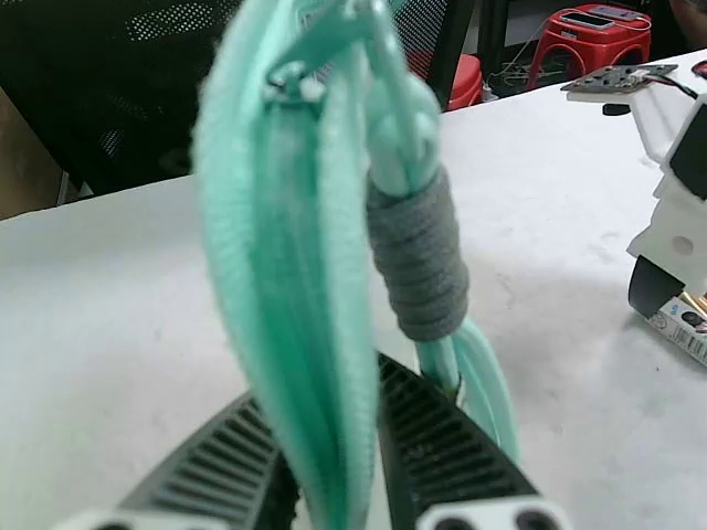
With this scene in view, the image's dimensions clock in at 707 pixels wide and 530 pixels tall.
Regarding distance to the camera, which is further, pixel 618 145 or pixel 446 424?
pixel 618 145

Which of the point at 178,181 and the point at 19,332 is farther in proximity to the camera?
the point at 178,181

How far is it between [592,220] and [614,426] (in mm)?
171

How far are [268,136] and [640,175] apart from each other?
1.251 feet

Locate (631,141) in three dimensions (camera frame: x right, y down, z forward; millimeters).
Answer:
(245, -111, 443)

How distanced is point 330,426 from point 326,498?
0.021 metres

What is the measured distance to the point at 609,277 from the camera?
32.6 centimetres

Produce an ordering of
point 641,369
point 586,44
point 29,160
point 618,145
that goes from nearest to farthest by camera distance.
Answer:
point 641,369
point 618,145
point 29,160
point 586,44

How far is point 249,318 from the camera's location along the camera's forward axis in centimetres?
12.4

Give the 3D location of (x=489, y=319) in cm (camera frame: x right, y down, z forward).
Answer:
(8.4, 3.3, 30.9)

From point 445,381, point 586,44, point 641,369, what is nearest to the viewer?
point 445,381

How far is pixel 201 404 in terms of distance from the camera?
11.08 inches

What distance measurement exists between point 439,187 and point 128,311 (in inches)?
10.78

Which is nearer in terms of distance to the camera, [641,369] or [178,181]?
[641,369]

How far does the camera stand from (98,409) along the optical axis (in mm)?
286

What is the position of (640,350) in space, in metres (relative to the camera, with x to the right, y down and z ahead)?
(0.161, 0.047, 0.282)

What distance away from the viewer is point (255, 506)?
4.63 inches

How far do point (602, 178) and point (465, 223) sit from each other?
12.7 centimetres

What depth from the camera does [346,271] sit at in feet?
0.396

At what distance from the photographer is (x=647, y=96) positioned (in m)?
0.243

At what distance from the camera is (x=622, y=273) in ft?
1.077

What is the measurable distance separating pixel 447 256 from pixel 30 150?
1335 mm

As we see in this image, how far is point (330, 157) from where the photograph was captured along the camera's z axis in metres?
0.119
